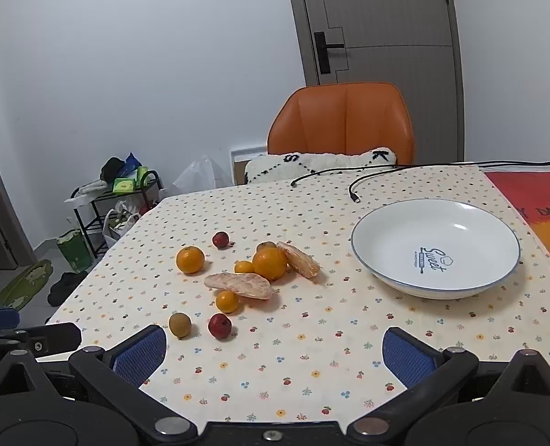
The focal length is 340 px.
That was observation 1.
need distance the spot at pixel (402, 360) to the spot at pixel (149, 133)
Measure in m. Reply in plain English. It comes to 2.16 metres.
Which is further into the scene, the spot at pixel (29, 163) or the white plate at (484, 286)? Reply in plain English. The spot at pixel (29, 163) lies farther out.
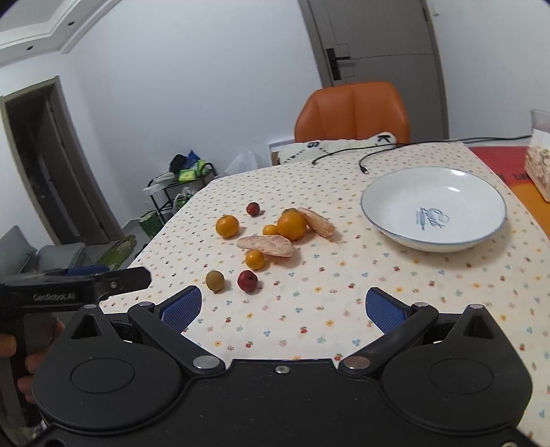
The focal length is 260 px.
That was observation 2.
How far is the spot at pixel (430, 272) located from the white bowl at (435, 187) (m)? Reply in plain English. The distance is about 0.18 metres.
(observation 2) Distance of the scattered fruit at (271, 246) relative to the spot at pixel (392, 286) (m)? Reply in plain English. About 0.16 metres apart.
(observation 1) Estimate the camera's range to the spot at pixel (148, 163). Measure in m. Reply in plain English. Roughly 2.10 metres from the viewpoint.
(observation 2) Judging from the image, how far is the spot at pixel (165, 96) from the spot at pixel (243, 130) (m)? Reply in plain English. approx 0.77 metres
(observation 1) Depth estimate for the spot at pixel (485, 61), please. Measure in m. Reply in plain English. Approximately 1.25 metres.
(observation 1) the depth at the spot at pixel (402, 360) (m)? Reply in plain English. I'd estimate 0.11 metres.
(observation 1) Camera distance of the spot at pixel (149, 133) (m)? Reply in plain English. Looks like 2.00 metres.
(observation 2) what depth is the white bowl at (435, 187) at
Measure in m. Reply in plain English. Somewhere near 0.36 metres.
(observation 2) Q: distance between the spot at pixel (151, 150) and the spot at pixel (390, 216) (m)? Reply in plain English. About 2.35 metres.
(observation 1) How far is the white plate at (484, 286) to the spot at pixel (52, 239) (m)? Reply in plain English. Around 3.10 metres, point to point.
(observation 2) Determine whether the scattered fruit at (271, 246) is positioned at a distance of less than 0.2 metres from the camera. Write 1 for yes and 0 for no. 0
